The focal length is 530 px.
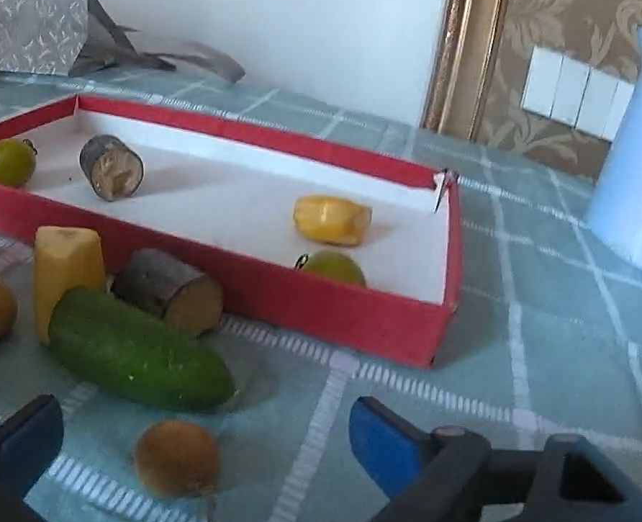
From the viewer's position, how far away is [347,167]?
1.316 ft

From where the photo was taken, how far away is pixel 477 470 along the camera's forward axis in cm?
8.1

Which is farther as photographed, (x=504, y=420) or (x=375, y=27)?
(x=375, y=27)

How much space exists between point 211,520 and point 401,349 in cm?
11.8

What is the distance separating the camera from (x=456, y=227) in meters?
0.31

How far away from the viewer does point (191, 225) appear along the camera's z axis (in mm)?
315

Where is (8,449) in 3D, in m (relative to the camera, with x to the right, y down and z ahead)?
(-0.058, 0.037, 0.086)

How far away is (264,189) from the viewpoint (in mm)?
378

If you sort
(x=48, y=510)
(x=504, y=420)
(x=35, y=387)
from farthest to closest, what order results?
(x=504, y=420) → (x=35, y=387) → (x=48, y=510)

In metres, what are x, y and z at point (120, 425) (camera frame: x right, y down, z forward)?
(-0.071, 0.060, 0.179)

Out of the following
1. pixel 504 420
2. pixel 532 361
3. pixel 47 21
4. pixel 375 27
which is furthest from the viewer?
pixel 375 27

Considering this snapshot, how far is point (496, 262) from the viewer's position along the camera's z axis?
371 millimetres

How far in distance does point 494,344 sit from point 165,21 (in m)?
0.79

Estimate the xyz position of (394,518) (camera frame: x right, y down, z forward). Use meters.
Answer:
(0.011, 0.035, 0.067)

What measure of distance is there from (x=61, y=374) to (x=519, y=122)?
687 mm

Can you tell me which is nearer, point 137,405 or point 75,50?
point 137,405

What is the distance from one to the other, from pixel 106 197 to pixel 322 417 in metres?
0.20

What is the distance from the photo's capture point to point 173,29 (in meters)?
0.83

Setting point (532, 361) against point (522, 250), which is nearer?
point (532, 361)

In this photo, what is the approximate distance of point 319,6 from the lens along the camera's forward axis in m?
0.77

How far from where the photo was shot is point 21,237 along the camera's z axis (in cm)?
25.8

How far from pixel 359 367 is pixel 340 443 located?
4.7cm

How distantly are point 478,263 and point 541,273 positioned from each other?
54 millimetres
